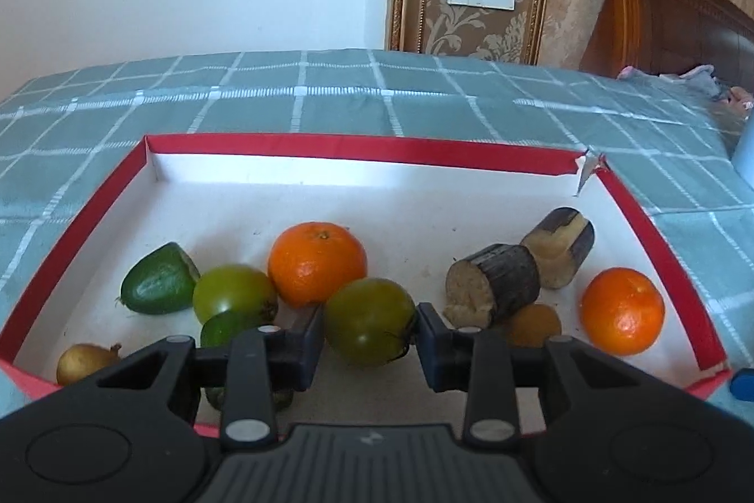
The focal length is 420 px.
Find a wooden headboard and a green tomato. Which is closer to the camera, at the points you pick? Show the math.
Wooden headboard: pixel (663, 20), depth ≈ 94.7 cm
Green tomato: pixel (368, 318), depth ≈ 13.0 cm
Compare the depths: 13.0 < 94.7
Closer: green tomato
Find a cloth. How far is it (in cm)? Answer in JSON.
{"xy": [28, 162], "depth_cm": 28.4}
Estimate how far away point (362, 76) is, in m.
0.471
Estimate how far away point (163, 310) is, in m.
0.169
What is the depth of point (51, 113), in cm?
37.1
